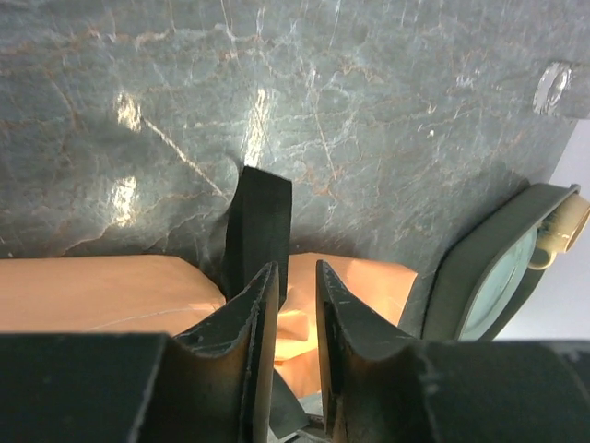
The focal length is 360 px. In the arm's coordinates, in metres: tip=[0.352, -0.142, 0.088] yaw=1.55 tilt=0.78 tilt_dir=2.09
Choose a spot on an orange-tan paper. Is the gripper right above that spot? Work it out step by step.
Orange-tan paper: at (135, 293)
Going straight down, the gripper lands at: (246, 232)
Offset right in the picture ≈ -0.054 m
Offset up in the picture ≈ -0.009 m
Picture right, in the arm's axes = (cos(yaw), sin(yaw)) = (cos(1.55), sin(1.55)) = (0.021, 1.000)
Picture up, in the arm's axes = (-sin(yaw), cos(yaw)) = (-1.000, 0.021)
Move = offset right × picture right + offset up × picture up = -0.054 × (0.021, 1.000) + (-0.009) × (-1.000, 0.021) = (0.008, -0.054) m
Goal = tip + move = (0.352, -0.142) + (0.008, -0.054) = (0.360, -0.196) m
Length of the move = √(0.008² + (-0.054)²) = 0.055 m
Lined up (within 0.02 m)? 0.055 ≥ 0.02, so no
